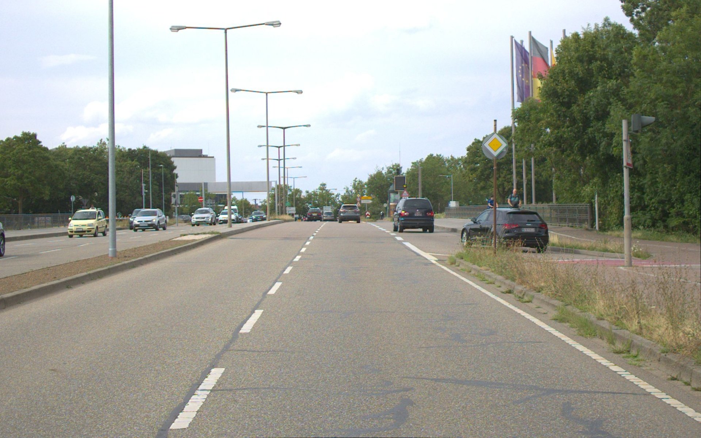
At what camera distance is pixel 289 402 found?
9.61m

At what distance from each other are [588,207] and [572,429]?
1842 inches

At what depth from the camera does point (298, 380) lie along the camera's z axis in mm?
10671

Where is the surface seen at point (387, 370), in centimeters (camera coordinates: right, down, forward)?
(36, 140, 1128)

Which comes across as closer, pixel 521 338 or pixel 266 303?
pixel 521 338

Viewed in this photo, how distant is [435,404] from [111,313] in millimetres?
8220

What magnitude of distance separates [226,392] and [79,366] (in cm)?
219

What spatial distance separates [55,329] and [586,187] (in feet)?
144

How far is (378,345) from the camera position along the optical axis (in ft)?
43.4

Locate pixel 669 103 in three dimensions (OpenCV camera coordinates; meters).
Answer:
(10.83, -3.70, 42.17)

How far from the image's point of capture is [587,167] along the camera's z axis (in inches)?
2207

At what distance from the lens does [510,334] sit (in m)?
14.4

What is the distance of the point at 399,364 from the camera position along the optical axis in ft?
38.3

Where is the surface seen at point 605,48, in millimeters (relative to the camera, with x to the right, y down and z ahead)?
(10093, -6469, 49002)

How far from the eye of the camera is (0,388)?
402 inches

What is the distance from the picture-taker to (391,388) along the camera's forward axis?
10263 millimetres

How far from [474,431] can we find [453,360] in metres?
3.66

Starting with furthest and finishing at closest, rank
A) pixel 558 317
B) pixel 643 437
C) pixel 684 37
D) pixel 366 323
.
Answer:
pixel 684 37 > pixel 558 317 > pixel 366 323 > pixel 643 437

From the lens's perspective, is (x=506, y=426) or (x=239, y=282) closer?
(x=506, y=426)

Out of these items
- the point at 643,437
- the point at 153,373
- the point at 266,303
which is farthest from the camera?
the point at 266,303

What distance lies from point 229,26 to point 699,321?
53.7 metres

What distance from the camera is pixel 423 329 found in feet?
48.6

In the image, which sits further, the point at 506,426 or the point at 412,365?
the point at 412,365
